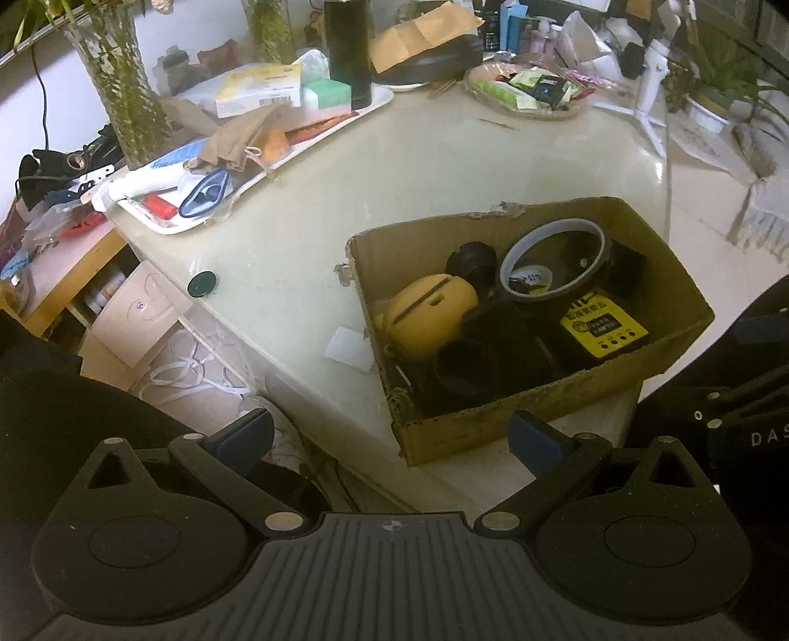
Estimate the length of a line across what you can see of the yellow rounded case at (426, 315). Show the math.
Physical size: about 6.7 cm
Edge pixels: (392, 343), (468, 282)
Apparent size = sqrt((468 - 392)^2 + (343 - 282)^2) = 97 px
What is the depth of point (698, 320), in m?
0.19
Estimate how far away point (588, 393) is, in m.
0.20
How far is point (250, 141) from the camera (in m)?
0.34
